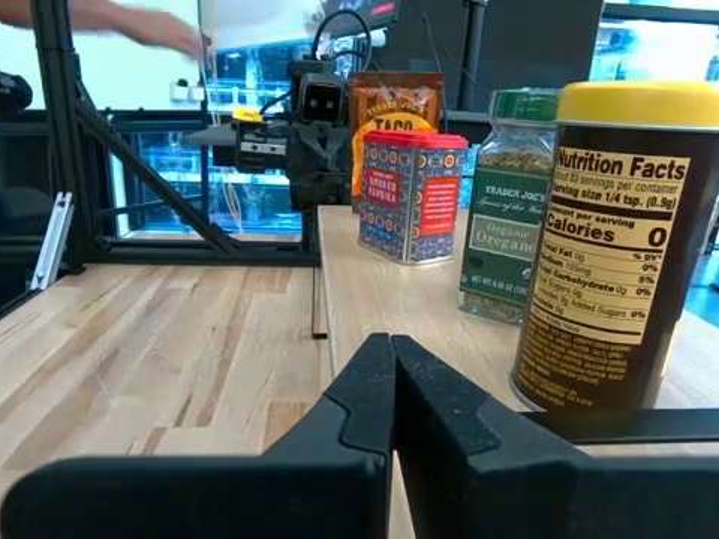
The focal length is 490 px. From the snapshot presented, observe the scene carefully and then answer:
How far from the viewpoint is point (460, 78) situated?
61.57 inches

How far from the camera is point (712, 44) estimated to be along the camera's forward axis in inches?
163.81

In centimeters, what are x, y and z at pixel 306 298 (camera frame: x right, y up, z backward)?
(-7.0, -3.8, -63.2)

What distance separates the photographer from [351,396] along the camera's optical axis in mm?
74

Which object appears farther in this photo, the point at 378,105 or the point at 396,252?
the point at 378,105

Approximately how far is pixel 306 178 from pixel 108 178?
457mm

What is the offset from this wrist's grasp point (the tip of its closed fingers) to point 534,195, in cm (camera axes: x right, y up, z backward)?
(7.0, 5.2, -10.9)

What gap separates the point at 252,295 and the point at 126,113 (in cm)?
283.5

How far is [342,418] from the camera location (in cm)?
6.6

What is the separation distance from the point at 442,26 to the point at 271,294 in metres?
1.262

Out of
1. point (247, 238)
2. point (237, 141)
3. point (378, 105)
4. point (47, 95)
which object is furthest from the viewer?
point (247, 238)

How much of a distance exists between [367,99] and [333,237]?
12.6cm

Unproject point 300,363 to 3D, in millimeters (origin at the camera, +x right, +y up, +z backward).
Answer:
(-59, -93, -479)

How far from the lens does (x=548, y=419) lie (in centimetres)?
13.9

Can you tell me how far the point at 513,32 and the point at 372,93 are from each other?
327.3 centimetres

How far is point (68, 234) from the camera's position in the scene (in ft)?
2.305

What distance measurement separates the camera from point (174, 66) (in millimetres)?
3089

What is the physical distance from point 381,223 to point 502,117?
0.120 m

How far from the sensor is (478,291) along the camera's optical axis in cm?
22.5

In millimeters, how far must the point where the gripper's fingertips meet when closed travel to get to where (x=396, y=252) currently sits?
205

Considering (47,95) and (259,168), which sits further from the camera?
(47,95)

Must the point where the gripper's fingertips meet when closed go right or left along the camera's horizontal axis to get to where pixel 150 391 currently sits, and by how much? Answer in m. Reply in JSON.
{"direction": "left", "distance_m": 0.191}

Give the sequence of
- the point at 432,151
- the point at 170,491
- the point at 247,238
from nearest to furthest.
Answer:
the point at 170,491
the point at 432,151
the point at 247,238

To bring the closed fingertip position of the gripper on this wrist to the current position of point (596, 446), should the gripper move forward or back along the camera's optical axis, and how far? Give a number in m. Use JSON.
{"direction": "forward", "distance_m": 0.019}

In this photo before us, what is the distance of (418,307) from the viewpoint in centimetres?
23.6

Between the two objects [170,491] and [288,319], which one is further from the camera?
[288,319]

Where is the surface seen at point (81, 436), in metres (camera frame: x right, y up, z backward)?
(-0.211, -0.127, -0.358)
